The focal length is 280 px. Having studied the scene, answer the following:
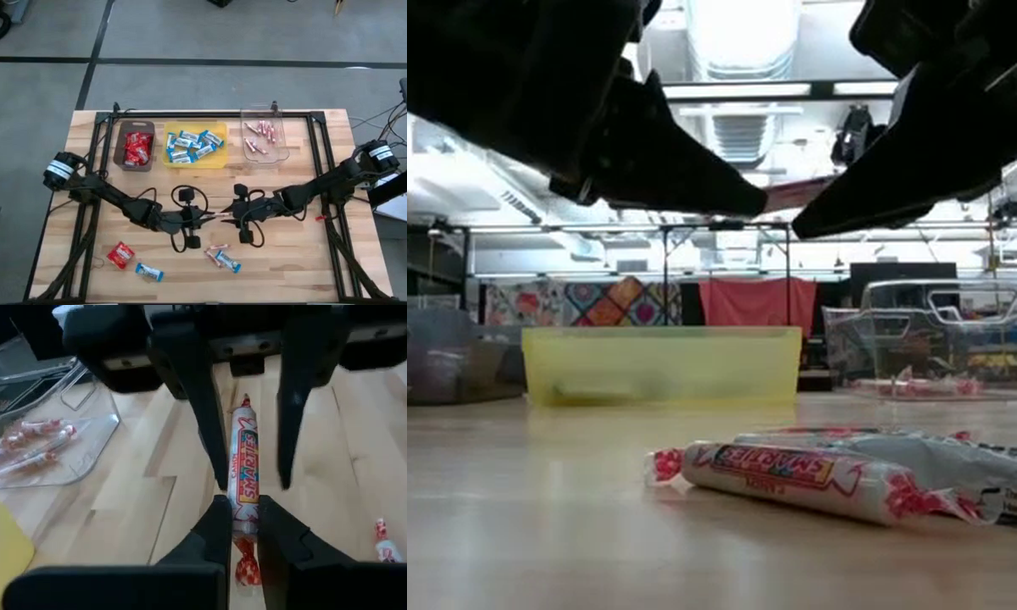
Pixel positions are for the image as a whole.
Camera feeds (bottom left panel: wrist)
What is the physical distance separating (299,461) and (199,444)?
0.119 metres

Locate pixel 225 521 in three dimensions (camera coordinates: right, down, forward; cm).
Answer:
(0.7, 1.9, 8.2)

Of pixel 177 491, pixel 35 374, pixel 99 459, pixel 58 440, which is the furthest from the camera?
pixel 35 374

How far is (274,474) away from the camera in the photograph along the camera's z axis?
0.268 metres

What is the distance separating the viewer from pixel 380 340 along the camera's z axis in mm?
154

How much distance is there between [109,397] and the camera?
0.480 meters

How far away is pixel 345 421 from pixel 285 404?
214 millimetres

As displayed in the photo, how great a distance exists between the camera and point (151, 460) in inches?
12.95

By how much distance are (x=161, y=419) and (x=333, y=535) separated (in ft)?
0.892

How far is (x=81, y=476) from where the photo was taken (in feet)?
1.106

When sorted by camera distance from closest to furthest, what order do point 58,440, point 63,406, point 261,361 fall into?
point 261,361 < point 58,440 < point 63,406

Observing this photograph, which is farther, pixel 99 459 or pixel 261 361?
pixel 99 459

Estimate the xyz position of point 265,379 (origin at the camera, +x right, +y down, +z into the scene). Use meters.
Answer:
(0.095, -0.119, 0.413)

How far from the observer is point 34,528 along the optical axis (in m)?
0.290

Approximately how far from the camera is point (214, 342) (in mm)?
145

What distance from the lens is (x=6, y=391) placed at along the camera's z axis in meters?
0.560

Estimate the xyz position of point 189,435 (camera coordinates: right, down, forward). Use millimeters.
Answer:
(-17, -27, 348)

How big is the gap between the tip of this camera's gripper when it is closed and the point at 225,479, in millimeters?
23

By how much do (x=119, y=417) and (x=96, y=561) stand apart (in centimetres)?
23.9

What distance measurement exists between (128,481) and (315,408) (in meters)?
0.238

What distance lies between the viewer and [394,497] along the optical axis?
216 mm

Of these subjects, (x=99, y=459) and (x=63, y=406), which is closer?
(x=99, y=459)

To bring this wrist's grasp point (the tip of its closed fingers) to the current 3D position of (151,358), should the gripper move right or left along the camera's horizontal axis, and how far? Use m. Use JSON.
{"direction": "left", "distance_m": 0.041}

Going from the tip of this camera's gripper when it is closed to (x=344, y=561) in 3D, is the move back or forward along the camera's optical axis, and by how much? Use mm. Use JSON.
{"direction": "back", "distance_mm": 52}

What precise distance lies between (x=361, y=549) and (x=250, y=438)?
0.444ft

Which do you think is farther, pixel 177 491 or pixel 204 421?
pixel 177 491

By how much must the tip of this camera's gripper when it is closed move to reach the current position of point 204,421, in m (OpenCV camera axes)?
(-0.014, -0.037, 0.023)
